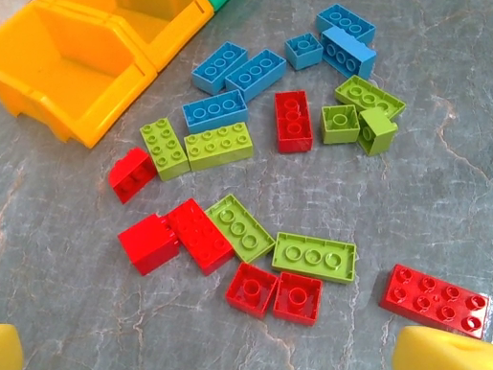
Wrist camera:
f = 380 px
If rows were numbered upward starting from the bottom edge, which of the small red lego at 132,171 or the long red lego at 414,295 would be in a lower-numbered row?
The long red lego.
If the arm slides the small red lego at 132,171 to the left in the image, does that move it toward or away from the green lego at 324,259?
Away from.
Is the left half of the image free of the long red lego at 414,295?
Yes.
Filling the blank in 'the small red lego at 132,171 is to the ___ of the green lego at 324,259', which word makes it false, right or left?
Right.
If the photo were read like a map with north at the top, which of the long red lego at 414,295 or the small red lego at 132,171 would be further south?
The long red lego.
